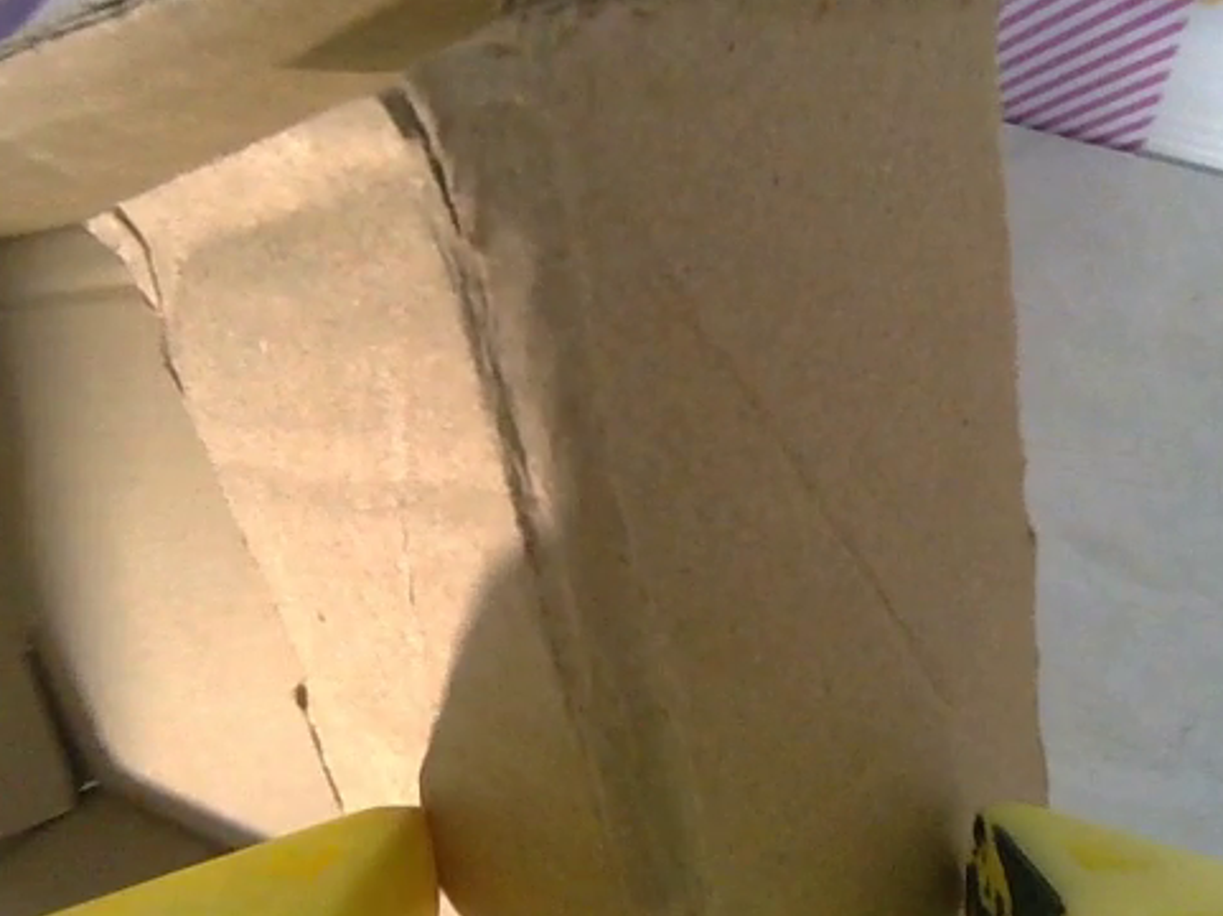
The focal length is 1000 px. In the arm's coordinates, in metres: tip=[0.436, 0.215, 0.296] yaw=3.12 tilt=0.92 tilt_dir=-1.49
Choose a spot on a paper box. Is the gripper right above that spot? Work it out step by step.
Paper box: pixel (708, 680)
Spot straight below the gripper: (698, 859)
Error right in the image: about 0.005 m
Error up in the image: about 0.009 m
Image right, in the arm's axes = (cos(yaw), sin(yaw)) = (cos(3.12), sin(3.12)) = (-1.000, 0.022)
Image up, in the arm's axes = (-sin(yaw), cos(yaw)) = (-0.022, -1.000)
Move = error right * image right + error up * image up = 0.005 * (-1.000, 0.022) + 0.009 * (-0.022, -1.000) = (-0.005, -0.009) m
Target = tip + move = (0.436, 0.215) + (-0.005, -0.009) = (0.431, 0.206) m
Length of the move = sqrt((-0.005)^2 + (-0.009)^2) = 0.010 m
Lined up (within 0.02 m)? 0.010 < 0.02, so yes
